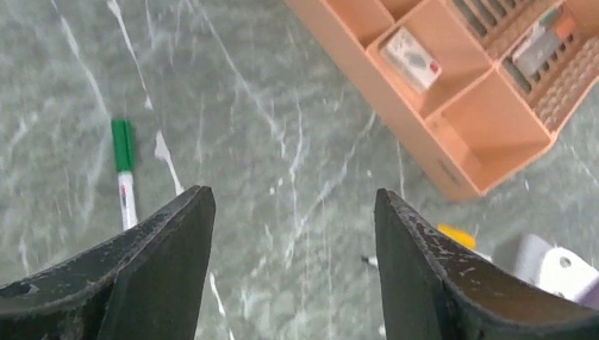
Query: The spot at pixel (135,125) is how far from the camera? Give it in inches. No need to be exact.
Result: 15 inches
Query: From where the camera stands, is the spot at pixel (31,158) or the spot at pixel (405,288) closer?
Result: the spot at pixel (405,288)
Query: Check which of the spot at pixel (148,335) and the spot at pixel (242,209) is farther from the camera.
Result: the spot at pixel (242,209)
